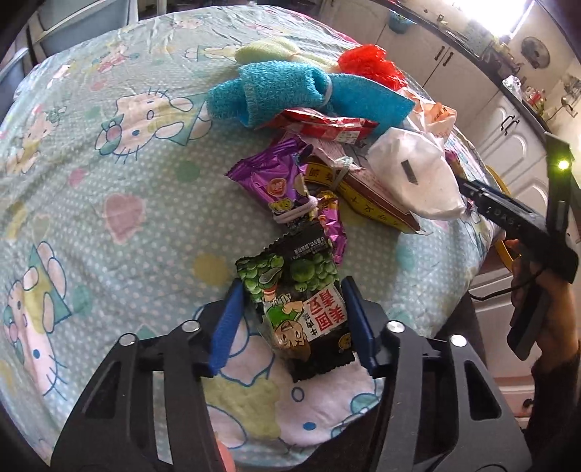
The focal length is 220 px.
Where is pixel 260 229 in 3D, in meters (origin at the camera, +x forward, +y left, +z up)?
(0.132, 0.018, 0.001)

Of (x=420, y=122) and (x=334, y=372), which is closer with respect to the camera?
(x=334, y=372)

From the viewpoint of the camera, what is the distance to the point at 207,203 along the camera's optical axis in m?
0.131

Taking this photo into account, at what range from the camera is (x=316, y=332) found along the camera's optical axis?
0.101 meters

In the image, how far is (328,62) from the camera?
0.622 feet

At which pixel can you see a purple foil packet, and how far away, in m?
(276,174), 0.117 m

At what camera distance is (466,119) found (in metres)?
1.009

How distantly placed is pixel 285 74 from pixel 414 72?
151.0 cm

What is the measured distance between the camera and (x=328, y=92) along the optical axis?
141mm

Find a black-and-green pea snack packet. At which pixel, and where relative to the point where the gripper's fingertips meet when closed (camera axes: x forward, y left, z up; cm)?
(301, 309), offset (-2.6, -0.6, -0.3)

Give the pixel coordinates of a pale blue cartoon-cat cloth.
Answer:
(109, 203)

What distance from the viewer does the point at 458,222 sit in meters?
0.186

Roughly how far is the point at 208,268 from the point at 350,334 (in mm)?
81

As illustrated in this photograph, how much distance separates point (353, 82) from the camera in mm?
144

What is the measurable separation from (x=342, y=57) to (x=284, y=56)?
6.1cm

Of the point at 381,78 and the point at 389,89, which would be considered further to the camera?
the point at 381,78

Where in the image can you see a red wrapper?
(327, 127)

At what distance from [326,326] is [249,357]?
44mm

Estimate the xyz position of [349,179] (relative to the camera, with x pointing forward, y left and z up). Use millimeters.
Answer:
(136, -37, 33)

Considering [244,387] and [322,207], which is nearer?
[244,387]

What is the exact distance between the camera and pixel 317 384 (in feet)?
0.340
